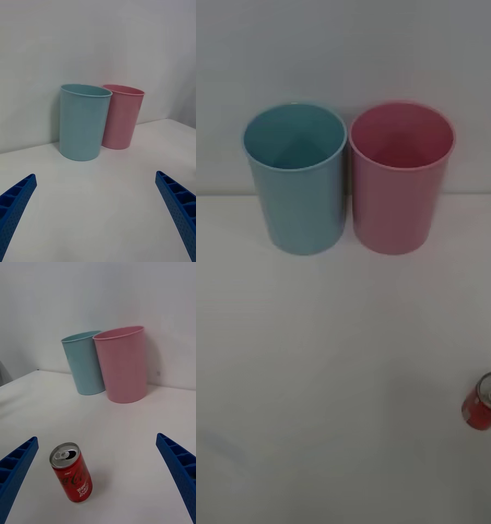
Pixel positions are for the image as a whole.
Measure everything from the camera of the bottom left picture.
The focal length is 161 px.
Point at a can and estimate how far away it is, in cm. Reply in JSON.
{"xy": [72, 474], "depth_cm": 25.2}
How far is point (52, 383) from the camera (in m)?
0.86
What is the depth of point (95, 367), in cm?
59.9
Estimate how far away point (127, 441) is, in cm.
39.8
